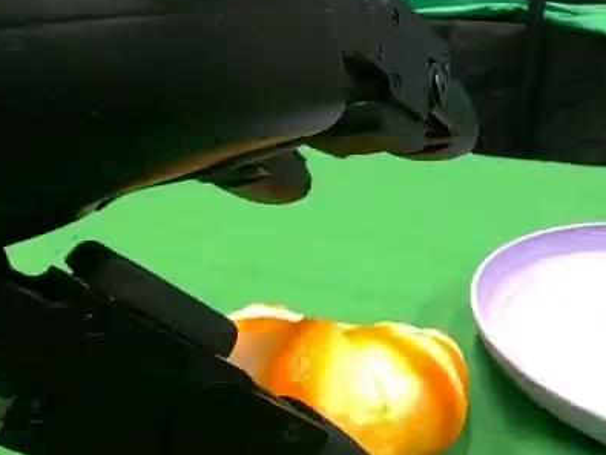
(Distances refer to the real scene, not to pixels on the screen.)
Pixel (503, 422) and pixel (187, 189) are 36.4 cm apart.
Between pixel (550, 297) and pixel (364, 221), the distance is 16.2 cm.
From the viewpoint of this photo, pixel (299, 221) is 43.6 cm away.
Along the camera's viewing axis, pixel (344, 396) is 17.9 cm out.
